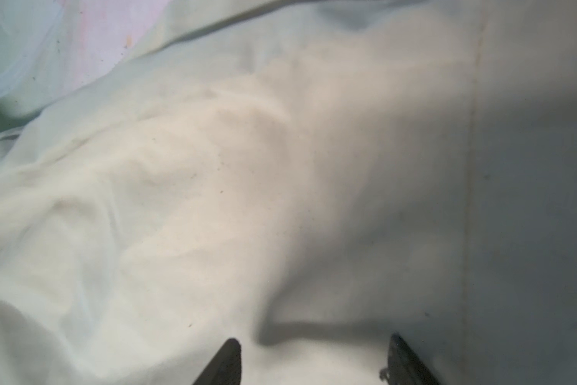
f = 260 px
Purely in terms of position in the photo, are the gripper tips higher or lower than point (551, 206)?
lower

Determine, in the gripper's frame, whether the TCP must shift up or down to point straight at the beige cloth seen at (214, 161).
up

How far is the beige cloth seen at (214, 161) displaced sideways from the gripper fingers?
left: 3.8 centimetres

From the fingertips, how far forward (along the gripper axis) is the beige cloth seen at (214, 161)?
approx. 4.3 centimetres

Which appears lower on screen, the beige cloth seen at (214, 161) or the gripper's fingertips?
the gripper's fingertips

